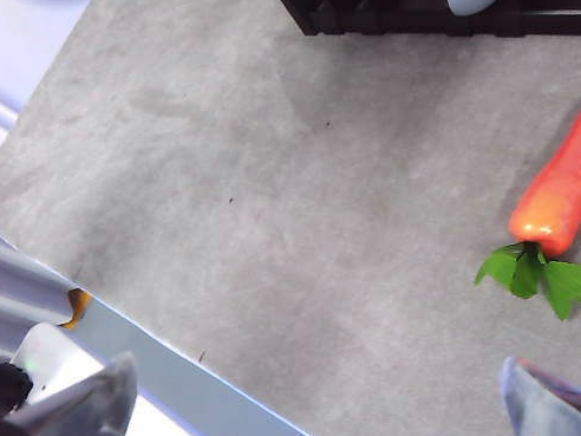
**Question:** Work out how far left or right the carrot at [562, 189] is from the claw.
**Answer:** 0.155 metres to the right

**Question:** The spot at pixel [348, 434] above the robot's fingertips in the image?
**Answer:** no

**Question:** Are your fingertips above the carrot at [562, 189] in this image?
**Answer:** no

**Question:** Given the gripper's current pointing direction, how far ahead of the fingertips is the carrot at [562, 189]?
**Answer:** 0.226 metres

